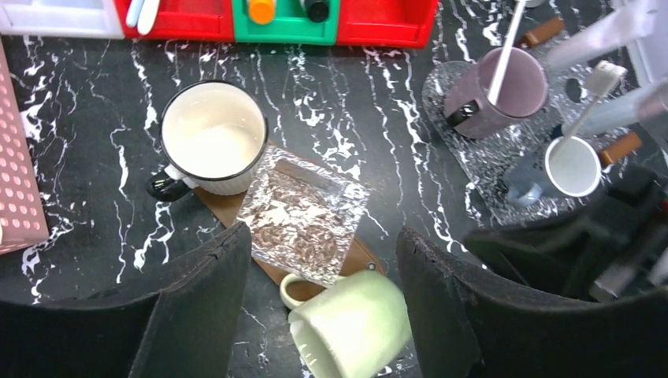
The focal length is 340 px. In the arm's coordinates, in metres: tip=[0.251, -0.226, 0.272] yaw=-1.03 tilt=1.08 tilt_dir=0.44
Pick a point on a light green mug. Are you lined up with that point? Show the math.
Light green mug: pixel (349, 324)
Going straight down, the gripper lands at: (293, 246)
Gap right in the image ≈ 0.046 m
Gap up in the image ≈ -0.065 m
Image right, in the arm's axes = (cos(yaw), sin(yaw)) = (cos(-1.03), sin(-1.03)) = (0.515, -0.857)
Image up, in the arm's axes = (-sin(yaw), cos(yaw)) = (0.857, 0.515)
Move = gap right × image right + gap up × image up = 0.046 × (0.515, -0.857) + (-0.065) × (0.857, 0.515) = (-0.032, -0.073) m
Target = tip + move = (0.251, -0.226) + (-0.032, -0.073) = (0.219, -0.299) m
Distance to move = √((-0.032)² + (-0.073)²) = 0.080 m
Lined up (within 0.02 m)? 0.080 ≥ 0.02, so no
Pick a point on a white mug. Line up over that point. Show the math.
White mug: pixel (214, 126)
Going straight down, the gripper lands at: (293, 246)
Gap right in the image ≈ -0.069 m
Gap up in the image ≈ 0.097 m
Image right, in the arm's axes = (cos(yaw), sin(yaw)) = (cos(-1.03), sin(-1.03)) = (0.515, -0.857)
Image up, in the arm's axes = (-sin(yaw), cos(yaw)) = (0.857, 0.515)
Move = gap right × image right + gap up × image up = -0.069 × (0.515, -0.857) + 0.097 × (0.857, 0.515) = (0.048, 0.109) m
Target = tip + move = (0.251, -0.226) + (0.048, 0.109) = (0.299, -0.117) m
Distance to move = √(0.048² + 0.109²) = 0.119 m
Lined up already (within 0.02 m)? 0.119 ≥ 0.02, so no
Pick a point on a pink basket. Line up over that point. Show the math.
Pink basket: pixel (24, 230)
Going straight down, the gripper lands at: (293, 246)
Gap right in the image ≈ -0.247 m
Gap up in the image ≈ 0.014 m
Image right, in the arm's axes = (cos(yaw), sin(yaw)) = (cos(-1.03), sin(-1.03)) = (0.515, -0.857)
Image up, in the arm's axes = (-sin(yaw), cos(yaw)) = (0.857, 0.515)
Move = gap right × image right + gap up × image up = -0.247 × (0.515, -0.857) + 0.014 × (0.857, 0.515) = (-0.115, 0.219) m
Target = tip + move = (0.251, -0.226) + (-0.115, 0.219) = (0.136, -0.007) m
Distance to move = √((-0.115)² + 0.219²) = 0.247 m
Lined up already (within 0.02 m)? 0.247 ≥ 0.02, so no
